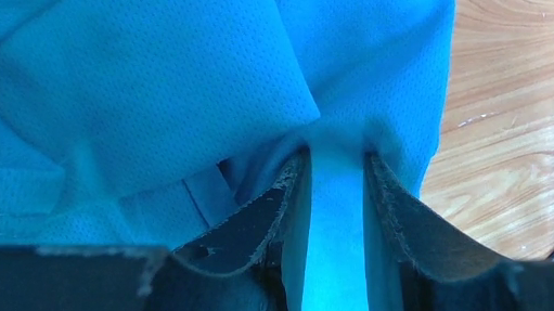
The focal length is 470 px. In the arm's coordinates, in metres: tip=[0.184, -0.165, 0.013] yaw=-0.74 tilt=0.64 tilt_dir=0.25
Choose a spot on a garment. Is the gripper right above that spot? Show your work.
Garment: at (136, 50)
Going straight down, the gripper lands at: (336, 160)
Error right in the picture ≈ -0.054 m
Error up in the picture ≈ 0.041 m
Picture right, in the arm's axes = (cos(yaw), sin(yaw)) = (cos(-0.74), sin(-0.74)) = (0.738, -0.674)
Picture up, in the arm's axes = (-sin(yaw), cos(yaw)) = (0.674, 0.738)
Move = error right × picture right + error up × picture up = -0.054 × (0.738, -0.674) + 0.041 × (0.674, 0.738) = (-0.012, 0.067) m
New position = tip + move = (0.184, -0.165) + (-0.012, 0.067) = (0.172, -0.098) m
Length of the move = √((-0.012)² + 0.067²) = 0.068 m
Lined up (within 0.02 m)? 0.068 ≥ 0.02, so no
